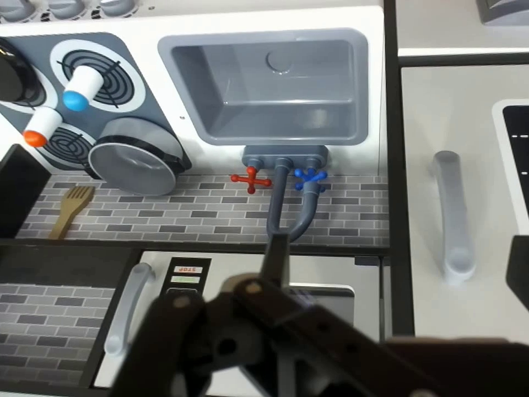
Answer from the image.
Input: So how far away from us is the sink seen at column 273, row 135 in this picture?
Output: 59.8 cm
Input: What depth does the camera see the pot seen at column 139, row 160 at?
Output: 60.2 cm
